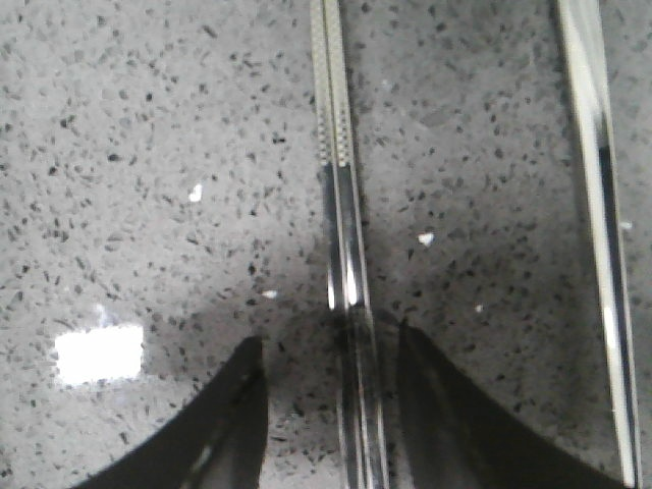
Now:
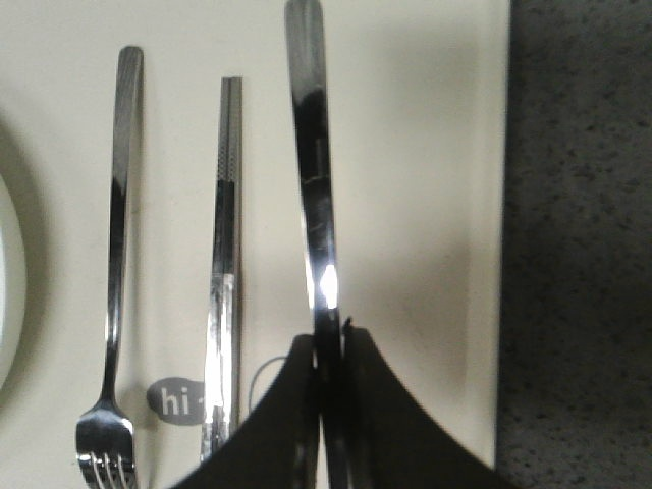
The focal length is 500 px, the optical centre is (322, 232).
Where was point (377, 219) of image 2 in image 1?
out of view
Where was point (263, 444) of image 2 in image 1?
on the gripper
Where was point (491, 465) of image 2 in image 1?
out of view
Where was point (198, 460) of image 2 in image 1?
out of view
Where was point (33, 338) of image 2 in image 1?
out of view
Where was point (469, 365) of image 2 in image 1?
out of view
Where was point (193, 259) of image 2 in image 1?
out of view
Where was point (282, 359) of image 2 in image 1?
out of view
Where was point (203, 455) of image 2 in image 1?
out of view
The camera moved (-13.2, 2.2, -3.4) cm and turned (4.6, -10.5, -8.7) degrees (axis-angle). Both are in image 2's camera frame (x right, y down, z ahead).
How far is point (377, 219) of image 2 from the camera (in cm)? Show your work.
Same point in image 1: out of view, so can't triangulate
Estimated depth ≈ 18.3 cm
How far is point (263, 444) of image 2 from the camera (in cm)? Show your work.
Same point in image 1: it moves with the camera, so can't triangulate
Estimated depth ≈ 7.2 cm
